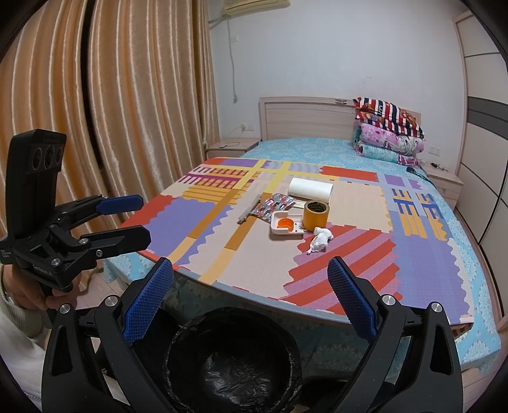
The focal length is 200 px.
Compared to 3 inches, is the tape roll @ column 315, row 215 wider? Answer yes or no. no
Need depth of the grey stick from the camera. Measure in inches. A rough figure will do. 17
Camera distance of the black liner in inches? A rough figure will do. 14
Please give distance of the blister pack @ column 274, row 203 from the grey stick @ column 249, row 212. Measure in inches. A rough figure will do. 2
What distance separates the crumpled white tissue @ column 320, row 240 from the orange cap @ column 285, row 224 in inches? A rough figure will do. 3
